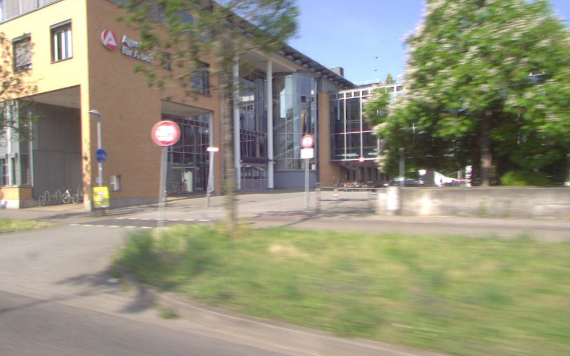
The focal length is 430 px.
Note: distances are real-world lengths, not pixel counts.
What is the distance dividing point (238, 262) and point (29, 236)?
28.0 ft

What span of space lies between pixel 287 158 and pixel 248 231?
119ft

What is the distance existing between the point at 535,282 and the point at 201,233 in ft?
21.0

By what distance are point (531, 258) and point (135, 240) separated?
729 cm

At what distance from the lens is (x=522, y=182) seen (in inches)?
667

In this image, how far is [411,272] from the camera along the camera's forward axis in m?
6.36

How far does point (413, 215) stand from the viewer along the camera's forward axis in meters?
14.3

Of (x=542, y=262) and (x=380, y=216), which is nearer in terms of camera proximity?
(x=542, y=262)

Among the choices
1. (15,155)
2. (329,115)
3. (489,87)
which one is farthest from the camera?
(329,115)

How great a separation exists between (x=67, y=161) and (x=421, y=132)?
22444 mm

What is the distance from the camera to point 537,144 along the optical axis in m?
16.4

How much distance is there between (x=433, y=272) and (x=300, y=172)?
4092cm

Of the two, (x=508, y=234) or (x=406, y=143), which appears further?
(x=406, y=143)

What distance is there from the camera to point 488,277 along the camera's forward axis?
6127 mm

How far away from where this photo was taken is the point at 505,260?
7.07 meters

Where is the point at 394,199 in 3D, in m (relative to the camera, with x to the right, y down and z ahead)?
(3.56, 0.68, 14.29)

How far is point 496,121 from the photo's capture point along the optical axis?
62.4 ft

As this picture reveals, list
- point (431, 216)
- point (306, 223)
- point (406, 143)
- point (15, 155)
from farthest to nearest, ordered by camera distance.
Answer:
1. point (15, 155)
2. point (406, 143)
3. point (431, 216)
4. point (306, 223)

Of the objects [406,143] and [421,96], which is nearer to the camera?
[421,96]

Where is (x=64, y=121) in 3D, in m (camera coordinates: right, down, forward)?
(-14.93, -3.72, 27.69)

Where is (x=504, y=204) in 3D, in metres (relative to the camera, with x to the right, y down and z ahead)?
(6.43, 0.77, 13.20)

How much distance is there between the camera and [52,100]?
83.7 ft

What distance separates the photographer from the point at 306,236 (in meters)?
9.81
